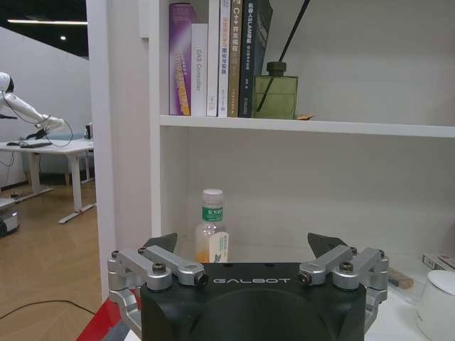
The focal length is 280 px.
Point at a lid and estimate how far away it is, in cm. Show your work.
Pixel: (210, 195)
Opposite edges: (202, 196), (222, 196)
Size in pixels = 222 - 202 = 20 px
True size ~ 3.8 cm
Depth = focal length * true size / size in pixels = 280 * 3.8 / 20 = 53.2 cm
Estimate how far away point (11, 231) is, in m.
2.535
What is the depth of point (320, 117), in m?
0.706
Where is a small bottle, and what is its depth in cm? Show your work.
Pixel: (212, 238)
Opposite edges: (197, 225), (225, 225)
Size in pixels = 225 - 197 = 28 px
True size ~ 5.5 cm
Depth = focal length * true size / size in pixels = 280 * 5.5 / 28 = 55.0 cm
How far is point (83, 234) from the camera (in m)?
2.602
